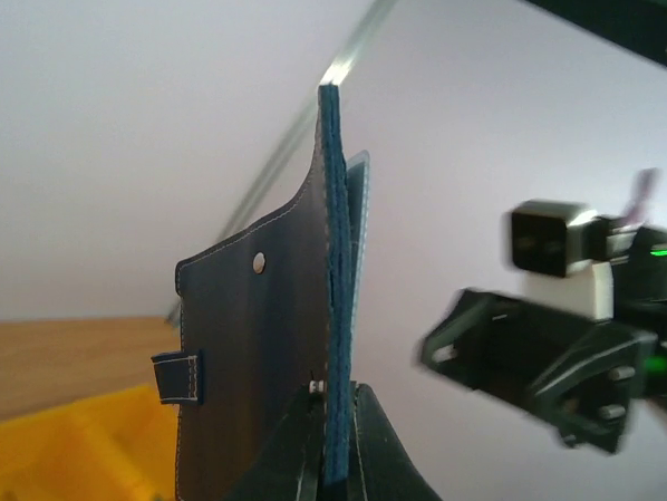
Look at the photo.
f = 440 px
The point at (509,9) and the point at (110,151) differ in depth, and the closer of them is the point at (110,151).
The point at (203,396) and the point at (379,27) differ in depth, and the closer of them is the point at (203,396).
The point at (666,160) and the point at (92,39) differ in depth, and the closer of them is the point at (92,39).
